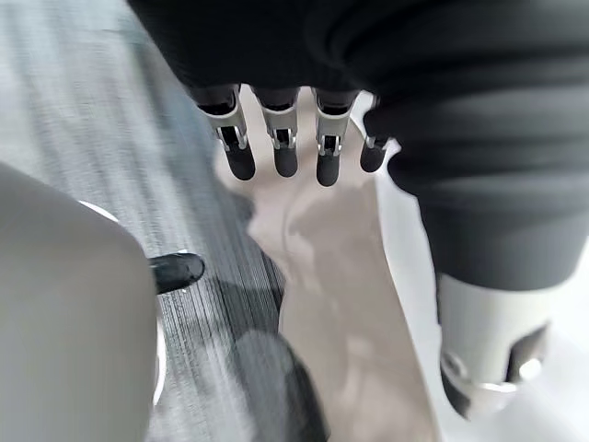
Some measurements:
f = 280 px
closer to camera: the spot at pixel x=455, y=70 or the spot at pixel x=141, y=153?
The spot at pixel x=455, y=70
Ranking the spot at pixel x=467, y=238 and the spot at pixel x=210, y=359 by distance from the camera, which comes out farther?
The spot at pixel x=210, y=359
Taking 43 centimetres as the threshold, is the spot at pixel x=175, y=399 beyond it from the camera? Write 1 for yes and 0 for no.
1
what is distance of the spot at pixel x=117, y=191 to the camera
57.9 centimetres
quick q: the spot at pixel x=24, y=53 under 40 centimetres from the cam? Write 1 for yes and 0 for no.
0
